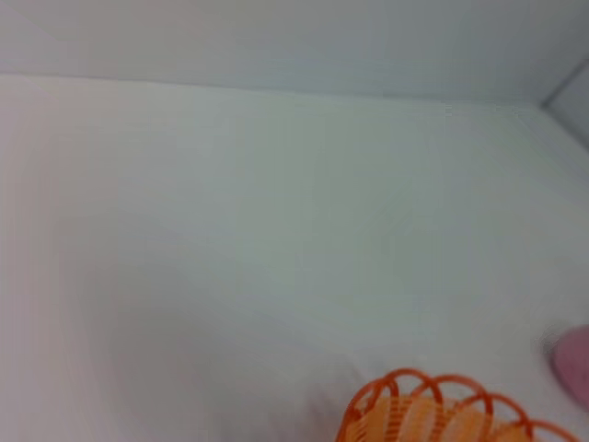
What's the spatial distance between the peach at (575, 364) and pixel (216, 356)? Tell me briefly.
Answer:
Roughly 0.244 m in a straight line.
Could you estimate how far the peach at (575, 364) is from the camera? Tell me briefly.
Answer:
Roughly 0.371 m from the viewpoint.
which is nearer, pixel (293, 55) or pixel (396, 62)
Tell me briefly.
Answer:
Pixel (293, 55).
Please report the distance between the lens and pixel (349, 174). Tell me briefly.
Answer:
Roughly 0.447 m from the viewpoint.
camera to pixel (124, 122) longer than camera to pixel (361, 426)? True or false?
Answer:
True.
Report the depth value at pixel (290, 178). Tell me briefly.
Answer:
0.405 m or so.
